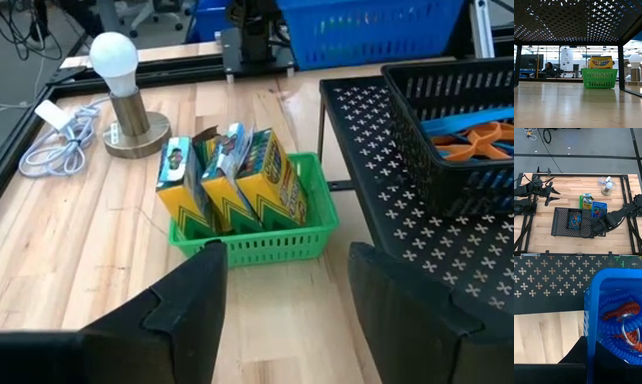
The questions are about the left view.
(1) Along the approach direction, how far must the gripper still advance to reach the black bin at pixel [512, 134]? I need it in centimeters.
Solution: Something like 19.5 centimeters.
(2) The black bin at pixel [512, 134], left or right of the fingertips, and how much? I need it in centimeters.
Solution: Roughly 18.8 centimeters to the right.
